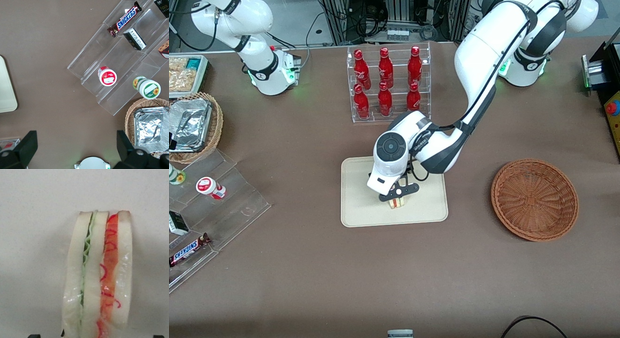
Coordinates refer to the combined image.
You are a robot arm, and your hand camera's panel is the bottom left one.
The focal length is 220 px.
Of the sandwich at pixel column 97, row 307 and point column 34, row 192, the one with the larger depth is point column 34, row 192.
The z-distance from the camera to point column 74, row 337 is 5.9 in.
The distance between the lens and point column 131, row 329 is 9.1 in.
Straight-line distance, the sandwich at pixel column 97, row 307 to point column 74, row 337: 1.0 in.
